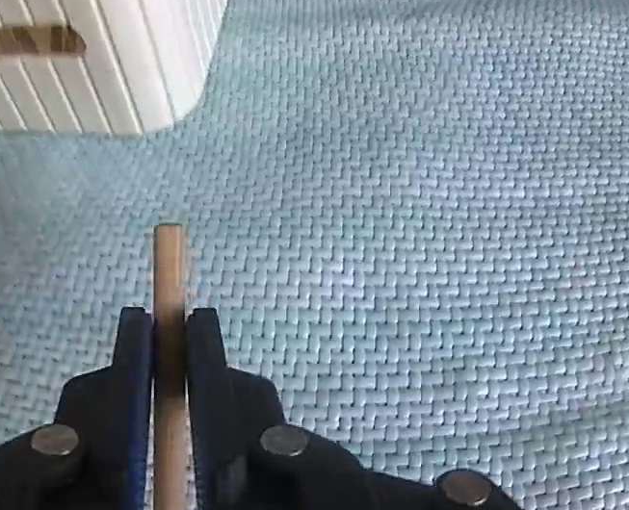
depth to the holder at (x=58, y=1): 18.5 centimeters
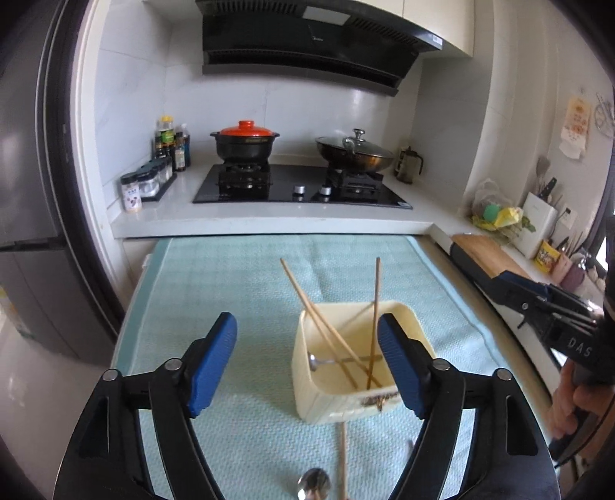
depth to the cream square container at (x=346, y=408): 22.6 centimeters
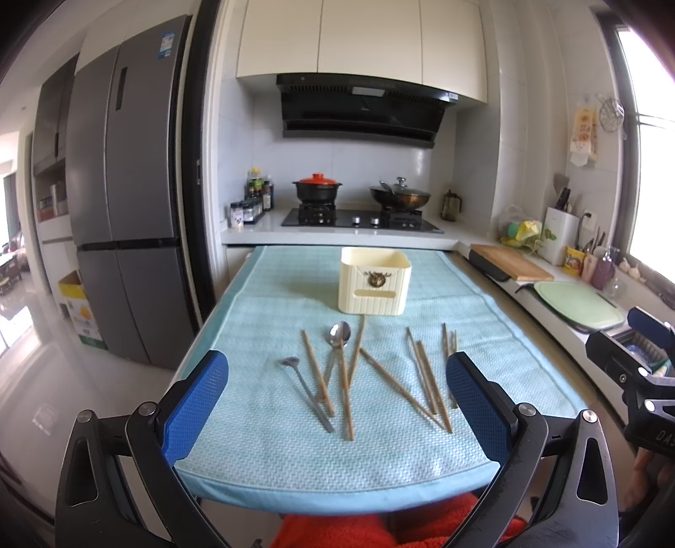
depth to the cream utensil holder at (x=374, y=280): 57.2 centimeters
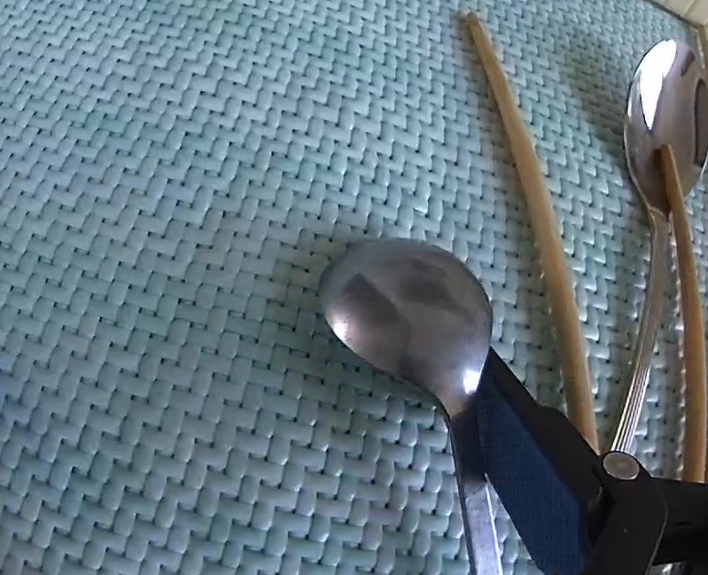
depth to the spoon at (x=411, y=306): 12.0 centimeters
